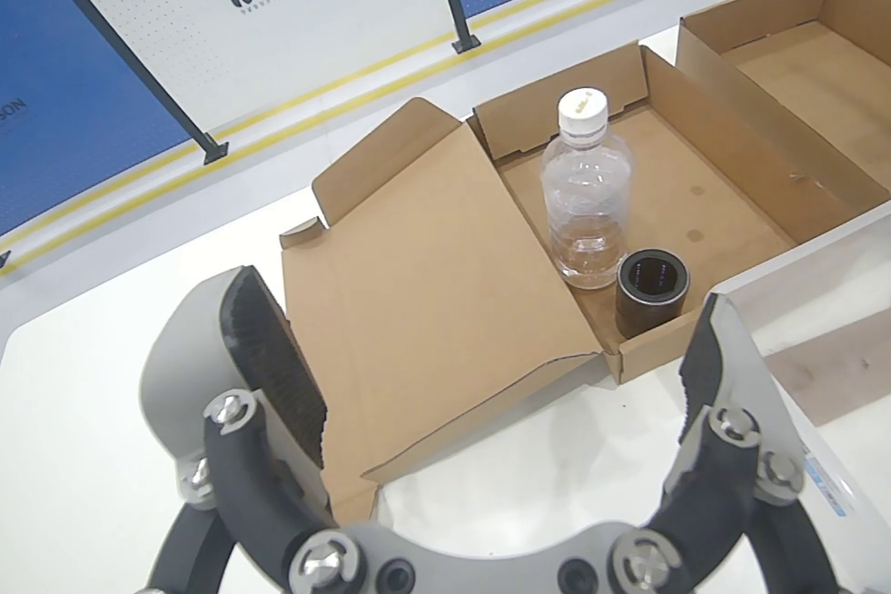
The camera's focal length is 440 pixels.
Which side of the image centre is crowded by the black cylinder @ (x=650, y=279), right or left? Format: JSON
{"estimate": "right"}
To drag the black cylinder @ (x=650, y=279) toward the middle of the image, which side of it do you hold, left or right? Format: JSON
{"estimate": "left"}
